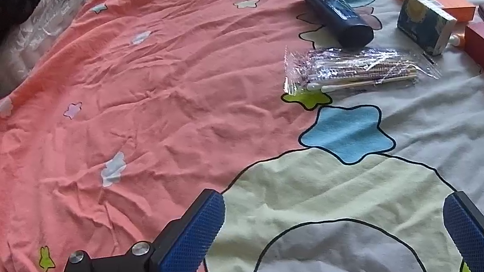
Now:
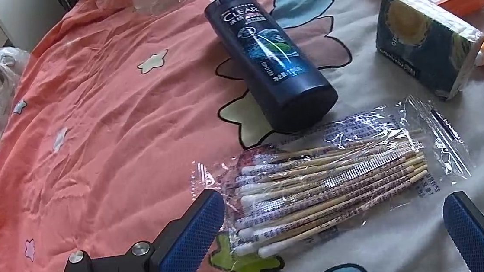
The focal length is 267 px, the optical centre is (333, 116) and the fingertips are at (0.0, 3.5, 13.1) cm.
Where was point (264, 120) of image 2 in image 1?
[330, 40]
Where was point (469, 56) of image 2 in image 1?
[446, 27]
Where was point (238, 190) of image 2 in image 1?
[312, 63]
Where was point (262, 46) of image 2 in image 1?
[336, 3]
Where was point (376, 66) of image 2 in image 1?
[395, 34]
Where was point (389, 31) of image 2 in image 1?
[406, 14]
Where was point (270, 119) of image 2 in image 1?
[335, 37]
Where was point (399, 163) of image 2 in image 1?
[402, 69]
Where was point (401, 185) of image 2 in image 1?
[402, 76]
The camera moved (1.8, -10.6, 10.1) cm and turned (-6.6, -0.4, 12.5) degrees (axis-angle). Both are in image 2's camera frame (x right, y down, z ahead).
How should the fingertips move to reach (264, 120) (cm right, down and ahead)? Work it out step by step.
Same point in image 1: (330, 40)
Lens distortion: small
With the camera's turn undone = (330, 40) rotated by (6.6, 0.4, -12.5) degrees = (311, 8)
Shift in y = 8 - 120 = -112 px
Pixels from centre = 8 - 116 = -108 px
Depth = (focal length * move down - pixels from centre * move ahead) / shift = (267 * (-10.6) - (-108) * 10.1) / (-112) = (-2830.2 - (-1090.8)) / (-112) = -1739.4 / (-112) = 15.5 cm
Right of the camera: about -4.2 cm
Down from the camera: about 0.2 cm
Offset = (right, down, depth) - fingertips = (-4.2, 0.2, 15.5) - (0.0, 3.5, 13.1) = (-4.2, -3.3, 2.4) cm
Would closing now pinch that exact spot? no
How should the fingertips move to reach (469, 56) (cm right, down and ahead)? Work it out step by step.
Same point in image 1: (446, 27)
Lens distortion: too large to triangulate
Depth: about 12.5 cm
Right of the camera: about 7.2 cm
Down from the camera: about -3.2 cm
Offset = (right, down, depth) - fingertips = (7.2, -3.2, 12.5) - (0.0, 3.5, 13.1) = (7.2, -6.7, -0.6) cm
Would closing now pinch that exact spot? no
